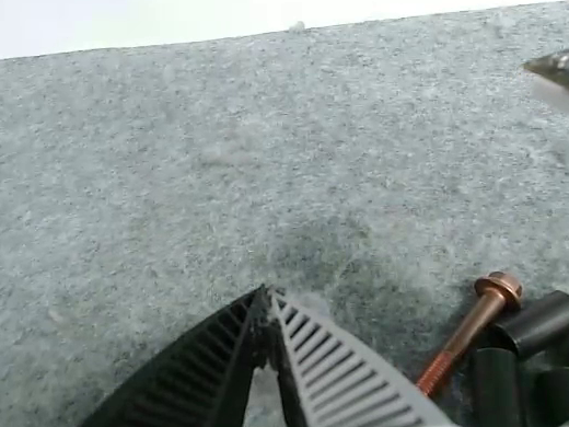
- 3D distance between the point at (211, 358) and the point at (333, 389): 27mm
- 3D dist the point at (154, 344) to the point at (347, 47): 272mm
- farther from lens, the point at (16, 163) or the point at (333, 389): the point at (16, 163)
